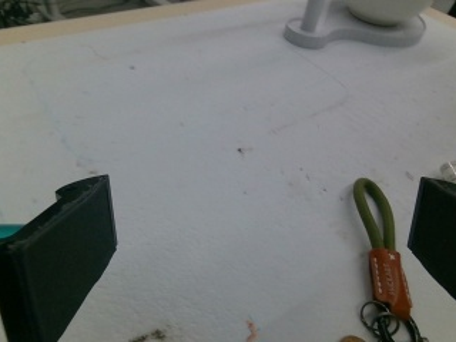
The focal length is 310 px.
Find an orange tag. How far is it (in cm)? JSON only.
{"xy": [389, 281], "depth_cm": 18.2}
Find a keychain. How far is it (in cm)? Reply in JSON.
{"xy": [391, 302], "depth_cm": 17.5}
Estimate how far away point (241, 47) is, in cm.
37.6
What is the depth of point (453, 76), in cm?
39.6
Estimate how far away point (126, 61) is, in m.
0.327
